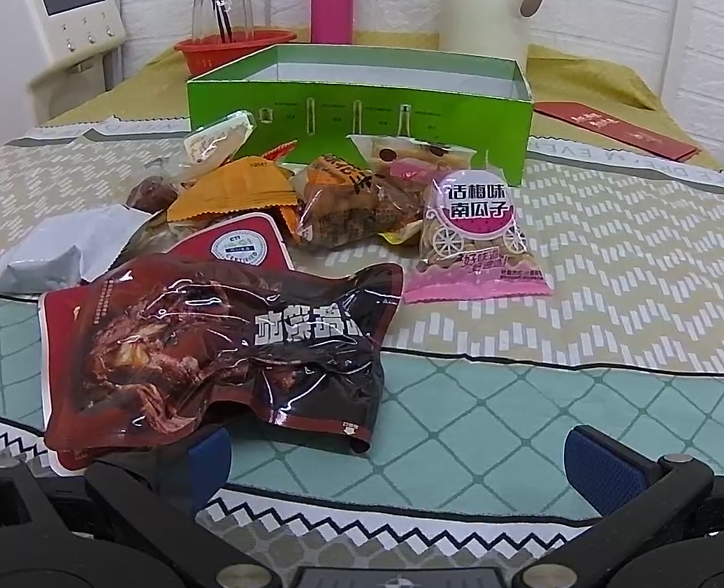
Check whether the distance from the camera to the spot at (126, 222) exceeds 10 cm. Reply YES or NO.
YES

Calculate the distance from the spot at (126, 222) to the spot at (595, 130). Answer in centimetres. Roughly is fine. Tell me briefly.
~50 cm

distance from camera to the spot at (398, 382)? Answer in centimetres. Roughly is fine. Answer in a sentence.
Its depth is about 22 cm.

